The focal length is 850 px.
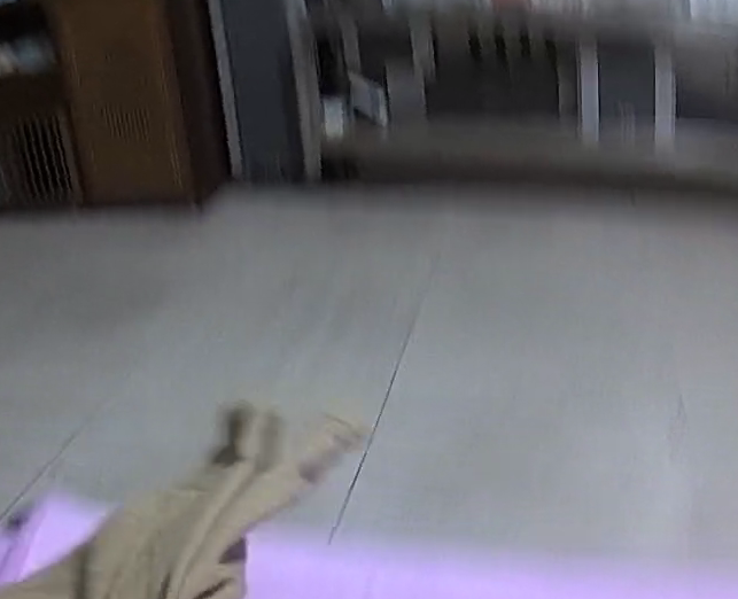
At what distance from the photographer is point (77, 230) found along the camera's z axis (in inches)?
81.02

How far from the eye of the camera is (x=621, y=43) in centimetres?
187.8

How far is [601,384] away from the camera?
4.205 feet

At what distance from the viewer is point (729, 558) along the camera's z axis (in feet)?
3.010

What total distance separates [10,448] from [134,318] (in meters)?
0.435

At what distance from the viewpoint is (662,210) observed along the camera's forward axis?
6.519ft

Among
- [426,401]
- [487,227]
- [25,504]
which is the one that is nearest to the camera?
[25,504]

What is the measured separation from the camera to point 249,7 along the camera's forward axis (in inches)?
79.32

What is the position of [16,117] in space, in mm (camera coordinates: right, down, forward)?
(-902, -503, 2083)

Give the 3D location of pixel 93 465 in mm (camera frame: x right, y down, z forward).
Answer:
(-382, 230, 1129)

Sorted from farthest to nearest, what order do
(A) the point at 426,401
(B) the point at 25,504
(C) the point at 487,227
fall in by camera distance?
(C) the point at 487,227 → (A) the point at 426,401 → (B) the point at 25,504

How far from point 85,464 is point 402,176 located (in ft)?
4.416

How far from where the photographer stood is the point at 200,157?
2101 millimetres

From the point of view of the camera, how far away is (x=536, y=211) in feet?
6.541

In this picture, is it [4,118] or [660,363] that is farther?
[4,118]

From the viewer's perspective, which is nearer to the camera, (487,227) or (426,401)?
(426,401)

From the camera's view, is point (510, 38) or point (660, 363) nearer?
point (660, 363)

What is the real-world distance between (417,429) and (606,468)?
0.273m

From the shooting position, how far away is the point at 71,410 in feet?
4.147

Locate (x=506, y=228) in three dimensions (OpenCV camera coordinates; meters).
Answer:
(0.310, -0.160, 1.893)

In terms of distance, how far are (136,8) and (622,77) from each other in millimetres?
1135

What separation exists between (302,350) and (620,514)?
0.620 m

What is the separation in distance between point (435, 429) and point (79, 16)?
1.394 metres
